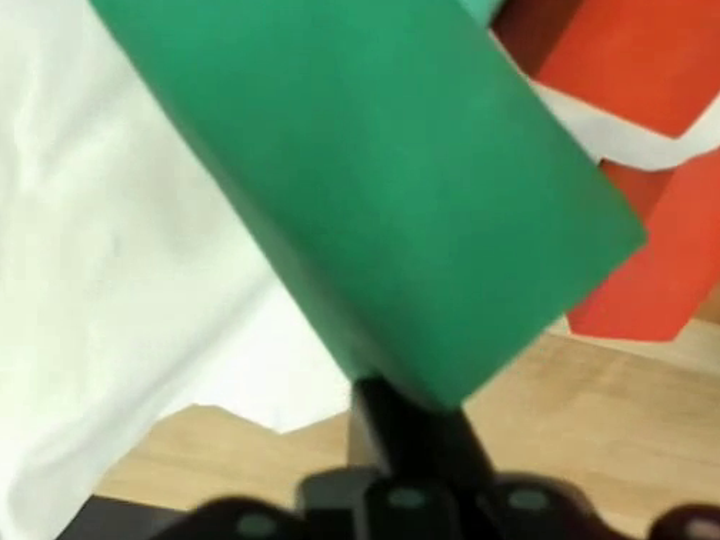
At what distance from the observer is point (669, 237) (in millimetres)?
324

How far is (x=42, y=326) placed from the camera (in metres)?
0.306

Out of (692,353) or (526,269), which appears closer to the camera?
(526,269)

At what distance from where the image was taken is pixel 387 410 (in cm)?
15.4

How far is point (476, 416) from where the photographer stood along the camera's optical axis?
446mm

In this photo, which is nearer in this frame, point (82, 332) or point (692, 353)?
point (82, 332)

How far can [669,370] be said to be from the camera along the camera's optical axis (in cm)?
43.4

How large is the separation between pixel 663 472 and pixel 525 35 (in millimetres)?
329

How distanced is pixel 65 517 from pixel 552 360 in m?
0.197

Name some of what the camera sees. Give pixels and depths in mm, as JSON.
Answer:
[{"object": "triangular green block", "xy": [365, 107], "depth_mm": 145}]

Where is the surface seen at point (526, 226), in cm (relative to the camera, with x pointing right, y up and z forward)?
(2.2, 0.6, 14.7)

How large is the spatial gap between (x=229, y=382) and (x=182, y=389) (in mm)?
22

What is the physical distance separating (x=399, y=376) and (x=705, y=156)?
0.180 meters

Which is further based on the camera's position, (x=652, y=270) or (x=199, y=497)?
(x=199, y=497)

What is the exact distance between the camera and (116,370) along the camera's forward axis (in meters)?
0.317

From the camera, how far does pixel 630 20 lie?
7.86 inches

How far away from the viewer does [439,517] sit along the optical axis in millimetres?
122

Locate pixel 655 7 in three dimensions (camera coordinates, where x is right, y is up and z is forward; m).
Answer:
(0.051, 0.046, 0.198)
